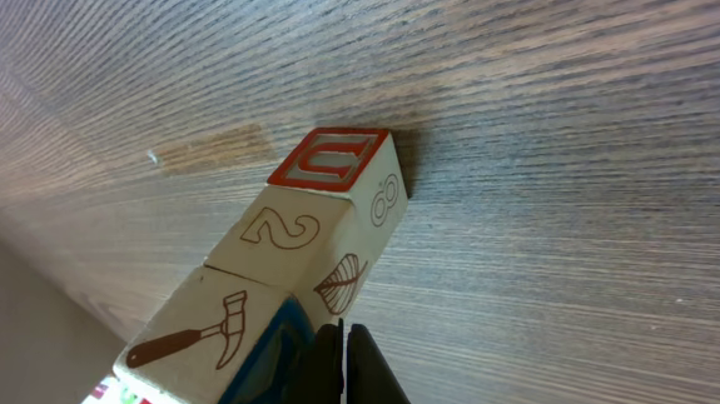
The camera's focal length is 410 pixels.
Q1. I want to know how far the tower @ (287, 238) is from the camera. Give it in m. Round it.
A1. Around 0.10 m.

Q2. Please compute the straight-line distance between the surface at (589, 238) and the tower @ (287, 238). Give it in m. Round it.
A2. The distance is about 0.09 m.

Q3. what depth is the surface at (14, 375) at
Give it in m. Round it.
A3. The depth is 0.70 m.

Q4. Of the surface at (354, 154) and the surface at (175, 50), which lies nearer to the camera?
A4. The surface at (354, 154), by the look of it.

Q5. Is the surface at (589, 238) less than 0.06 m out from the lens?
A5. Nope

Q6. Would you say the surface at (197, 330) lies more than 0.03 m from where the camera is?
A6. Yep

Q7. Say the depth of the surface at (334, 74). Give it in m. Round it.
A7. I'd estimate 0.12 m.

